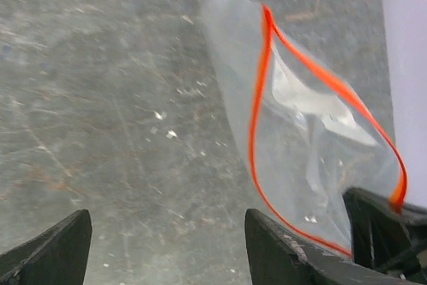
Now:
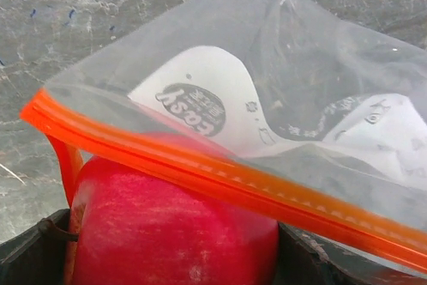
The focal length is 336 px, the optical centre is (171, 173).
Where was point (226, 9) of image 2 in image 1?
[134, 59]
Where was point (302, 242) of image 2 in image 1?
on the gripper
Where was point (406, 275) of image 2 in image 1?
on the gripper
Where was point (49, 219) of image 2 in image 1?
on the gripper
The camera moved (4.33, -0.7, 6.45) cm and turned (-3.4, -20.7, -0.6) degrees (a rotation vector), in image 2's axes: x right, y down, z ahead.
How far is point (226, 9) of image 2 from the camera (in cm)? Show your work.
Same point in image 1: (134, 59)
Lens distortion: small
Without the rotation = (134, 59) rotated by (3.4, 20.7, 0.6) degrees = (259, 33)
Shift in x = 259 - 226 = 33 px
Pixels from centre = 259 - 171 = 88 px
Depth = (focal length × move right - pixels from centre × move ahead) / shift = (336 × 4.33 - 88 × 6.45) / 33 = (1454.88 - 567.6) / 33 = 887.28 / 33 = 26.9 cm
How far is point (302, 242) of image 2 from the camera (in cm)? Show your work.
Same point in image 1: it moves with the camera, so can't triangulate
Depth by eye ≈ 10.4 cm
